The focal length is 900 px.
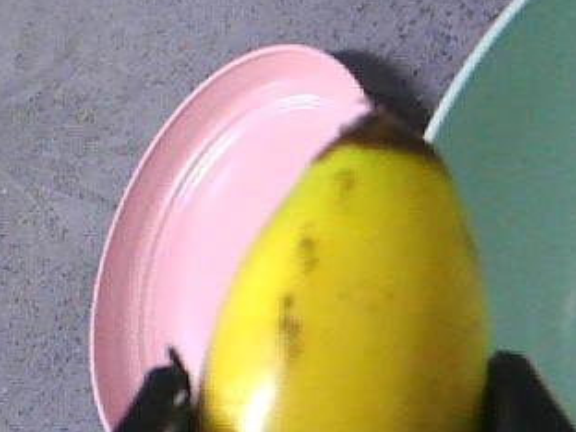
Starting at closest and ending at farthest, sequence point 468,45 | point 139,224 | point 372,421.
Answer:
1. point 372,421
2. point 468,45
3. point 139,224

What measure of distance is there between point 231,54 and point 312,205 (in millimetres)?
409

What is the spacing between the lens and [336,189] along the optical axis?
10.3 cm

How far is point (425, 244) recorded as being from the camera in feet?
0.329

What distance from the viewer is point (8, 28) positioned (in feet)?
2.637

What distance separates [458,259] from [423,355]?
13 millimetres

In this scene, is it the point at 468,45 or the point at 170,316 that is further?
the point at 170,316

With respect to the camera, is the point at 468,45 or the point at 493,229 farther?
the point at 468,45

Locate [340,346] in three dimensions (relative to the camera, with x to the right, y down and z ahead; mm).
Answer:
(5, 14, 95)

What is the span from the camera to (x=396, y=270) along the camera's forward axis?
9.7cm

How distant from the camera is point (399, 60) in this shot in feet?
1.288

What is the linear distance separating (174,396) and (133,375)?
0.344 m

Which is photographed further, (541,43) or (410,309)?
(541,43)

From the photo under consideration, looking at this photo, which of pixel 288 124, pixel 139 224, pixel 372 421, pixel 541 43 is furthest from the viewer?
pixel 139 224

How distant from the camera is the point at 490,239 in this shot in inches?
9.28

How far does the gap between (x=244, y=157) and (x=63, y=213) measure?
19.7 centimetres

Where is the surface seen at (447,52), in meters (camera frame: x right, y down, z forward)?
(0.066, -0.068, 0.371)

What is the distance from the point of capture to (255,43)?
19.08 inches

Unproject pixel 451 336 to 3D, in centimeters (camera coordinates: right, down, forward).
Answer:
(1.8, 1.3, 9.9)

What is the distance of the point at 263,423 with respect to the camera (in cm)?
9.5

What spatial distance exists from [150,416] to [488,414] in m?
0.038

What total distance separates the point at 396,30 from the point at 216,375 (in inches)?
12.64

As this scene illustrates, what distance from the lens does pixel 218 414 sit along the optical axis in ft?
0.324
